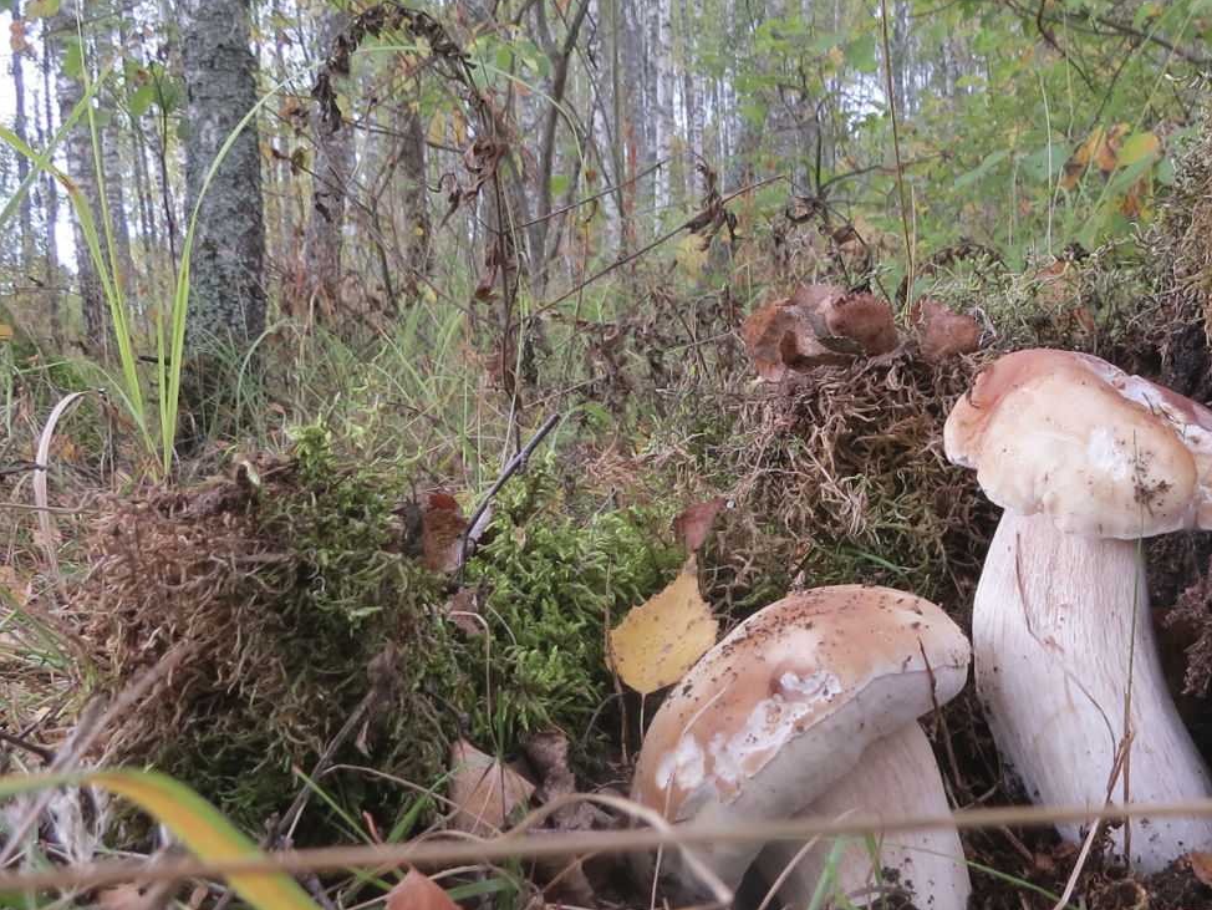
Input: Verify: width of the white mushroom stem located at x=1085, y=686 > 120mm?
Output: no
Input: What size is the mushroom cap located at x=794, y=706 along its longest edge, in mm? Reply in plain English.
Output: Maybe 85mm.
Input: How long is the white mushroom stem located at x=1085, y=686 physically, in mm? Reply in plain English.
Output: My estimate is 111mm.
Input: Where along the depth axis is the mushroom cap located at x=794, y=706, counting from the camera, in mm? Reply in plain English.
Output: It's roughly 242mm from the lens.
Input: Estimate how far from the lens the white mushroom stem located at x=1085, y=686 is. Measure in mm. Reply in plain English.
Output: Around 296mm.
